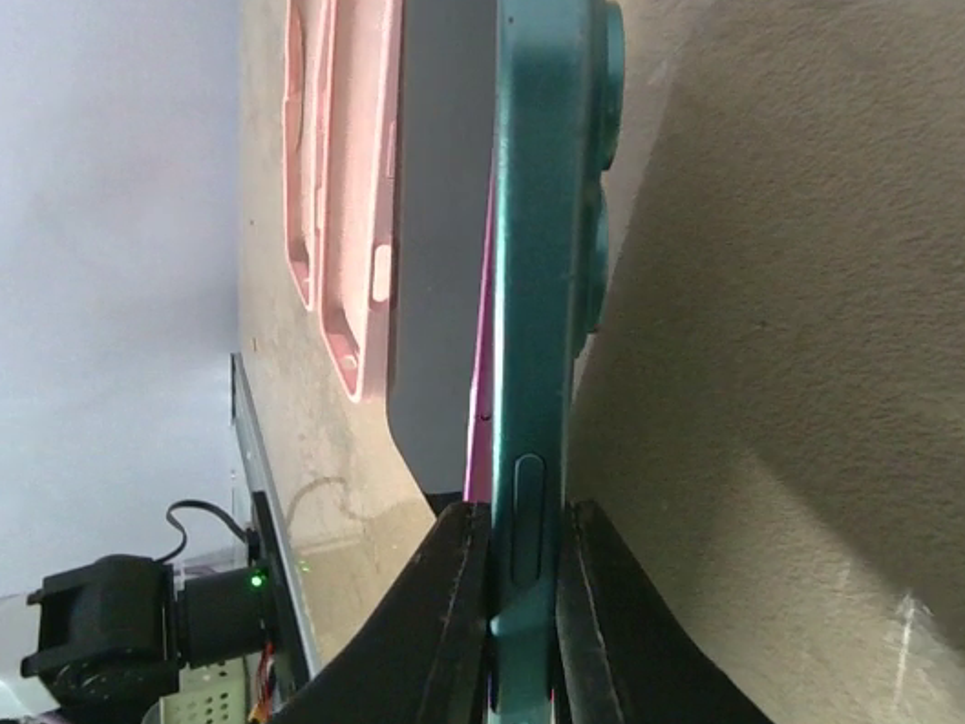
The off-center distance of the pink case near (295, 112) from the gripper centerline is 11.5 cm to the left.
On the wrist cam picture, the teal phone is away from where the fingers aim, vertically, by 6.5 cm up.
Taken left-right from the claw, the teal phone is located 0.3 cm to the right.
